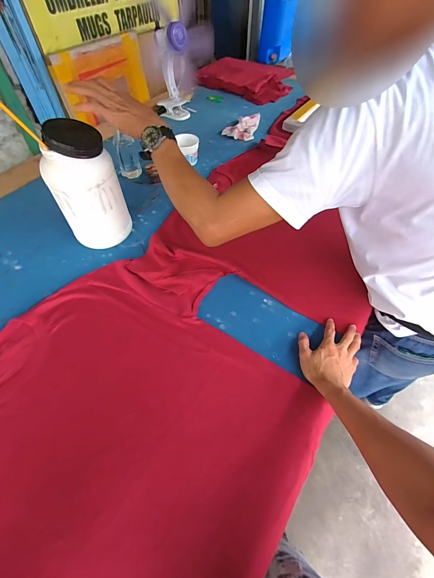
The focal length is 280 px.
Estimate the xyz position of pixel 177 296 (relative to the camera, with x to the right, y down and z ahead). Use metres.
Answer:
(-0.091, 0.017, 0.632)

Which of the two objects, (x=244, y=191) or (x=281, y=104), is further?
(x=281, y=104)

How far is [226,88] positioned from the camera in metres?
1.299

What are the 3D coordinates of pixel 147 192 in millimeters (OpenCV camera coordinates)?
(-225, -314, 895)

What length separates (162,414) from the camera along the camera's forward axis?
0.509 metres

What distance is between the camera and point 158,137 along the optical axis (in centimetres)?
51.0

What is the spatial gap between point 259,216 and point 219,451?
0.401 meters

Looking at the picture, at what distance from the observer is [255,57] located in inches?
85.02

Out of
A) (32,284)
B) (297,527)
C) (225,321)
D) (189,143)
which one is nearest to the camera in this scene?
(225,321)

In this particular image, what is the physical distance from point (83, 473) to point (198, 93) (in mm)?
1486

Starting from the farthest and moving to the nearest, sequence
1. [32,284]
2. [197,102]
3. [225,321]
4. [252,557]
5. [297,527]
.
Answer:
[197,102] → [297,527] → [32,284] → [225,321] → [252,557]

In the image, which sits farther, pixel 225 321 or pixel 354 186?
pixel 225 321

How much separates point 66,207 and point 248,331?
0.499 metres

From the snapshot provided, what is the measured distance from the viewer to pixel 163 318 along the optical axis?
23.92 inches

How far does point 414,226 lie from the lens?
0.420m

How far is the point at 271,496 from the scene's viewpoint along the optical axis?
1.413 ft

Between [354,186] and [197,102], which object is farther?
[197,102]

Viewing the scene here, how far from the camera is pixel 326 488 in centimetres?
112.4

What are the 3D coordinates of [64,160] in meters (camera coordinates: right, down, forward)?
(-0.307, -0.259, 0.553)

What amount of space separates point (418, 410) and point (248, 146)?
1.400 meters

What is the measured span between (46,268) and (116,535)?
58.6 cm

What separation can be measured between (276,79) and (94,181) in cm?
124.2

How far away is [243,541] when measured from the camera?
402 mm
